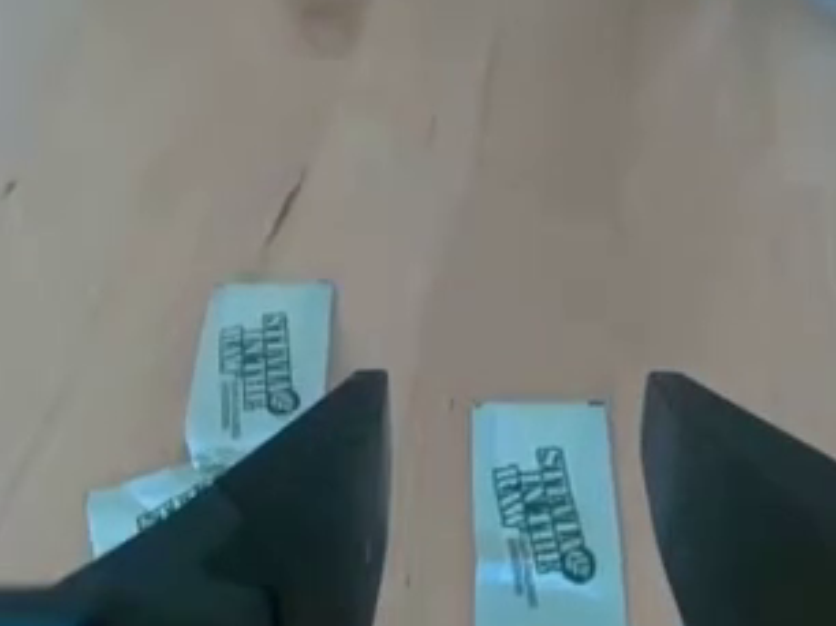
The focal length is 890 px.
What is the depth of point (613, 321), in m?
0.247
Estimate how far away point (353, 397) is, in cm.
9.5
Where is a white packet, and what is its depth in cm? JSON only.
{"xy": [550, 561], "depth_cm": 21.1}
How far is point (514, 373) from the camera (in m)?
0.239
